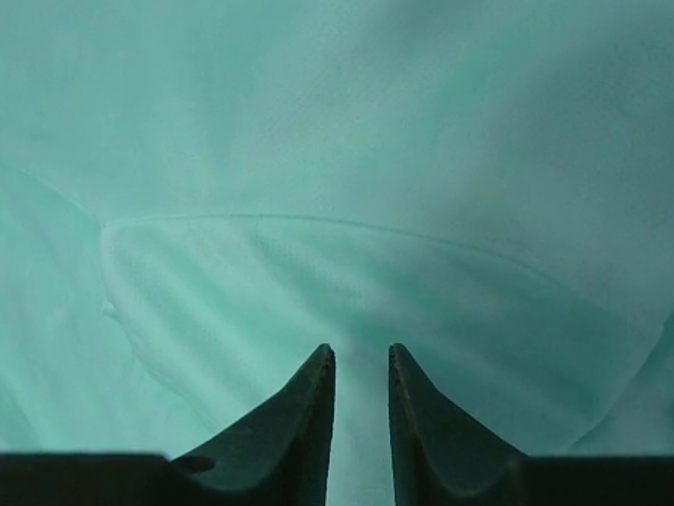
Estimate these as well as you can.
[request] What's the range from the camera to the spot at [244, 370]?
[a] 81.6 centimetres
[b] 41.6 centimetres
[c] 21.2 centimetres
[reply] [c]
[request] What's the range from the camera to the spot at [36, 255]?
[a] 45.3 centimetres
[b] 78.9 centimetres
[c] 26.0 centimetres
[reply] [c]
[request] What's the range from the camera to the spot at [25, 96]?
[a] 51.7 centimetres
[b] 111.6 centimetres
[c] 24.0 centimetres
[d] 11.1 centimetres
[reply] [c]
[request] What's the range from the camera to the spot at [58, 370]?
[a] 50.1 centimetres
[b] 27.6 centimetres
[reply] [b]
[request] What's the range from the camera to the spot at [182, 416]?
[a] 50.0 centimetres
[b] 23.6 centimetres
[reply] [b]
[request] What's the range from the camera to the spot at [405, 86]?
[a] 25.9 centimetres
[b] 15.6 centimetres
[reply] [b]
